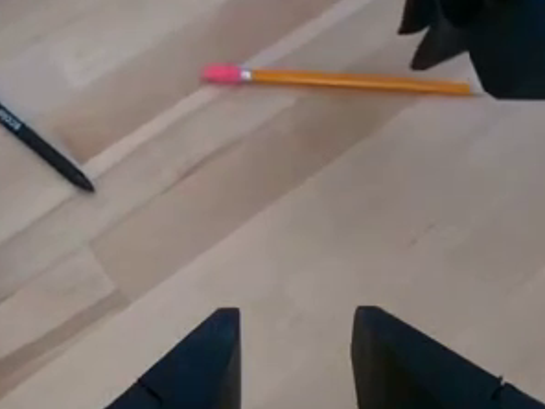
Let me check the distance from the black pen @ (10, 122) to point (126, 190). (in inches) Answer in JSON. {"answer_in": 3.5}
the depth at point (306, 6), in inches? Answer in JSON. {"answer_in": 17.7}
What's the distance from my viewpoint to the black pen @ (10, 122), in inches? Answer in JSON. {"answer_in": 15.1}
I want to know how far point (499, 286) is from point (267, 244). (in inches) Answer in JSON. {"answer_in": 6.1}
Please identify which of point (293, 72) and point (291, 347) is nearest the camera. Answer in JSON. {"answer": "point (291, 347)"}
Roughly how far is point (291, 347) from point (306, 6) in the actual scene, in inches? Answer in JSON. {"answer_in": 9.8}
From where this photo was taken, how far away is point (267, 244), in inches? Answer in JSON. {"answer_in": 15.1}
